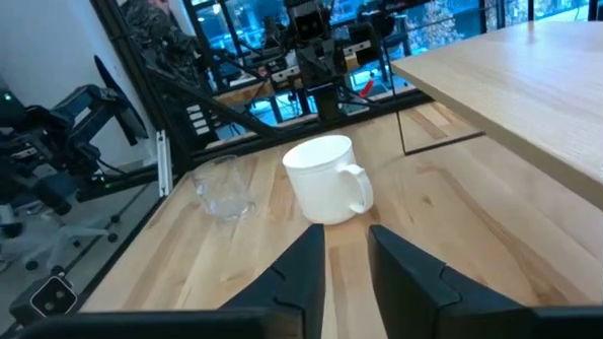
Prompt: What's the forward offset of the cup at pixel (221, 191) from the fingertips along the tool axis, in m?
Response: 0.375 m

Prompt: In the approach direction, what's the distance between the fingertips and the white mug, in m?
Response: 0.254 m

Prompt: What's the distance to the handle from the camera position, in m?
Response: 0.365 m

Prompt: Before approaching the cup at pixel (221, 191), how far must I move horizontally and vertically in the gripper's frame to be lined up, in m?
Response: 0.170 m to the left / 0.136 m down

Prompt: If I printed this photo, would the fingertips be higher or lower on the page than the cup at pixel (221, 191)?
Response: lower

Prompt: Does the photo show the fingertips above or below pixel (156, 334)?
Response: above

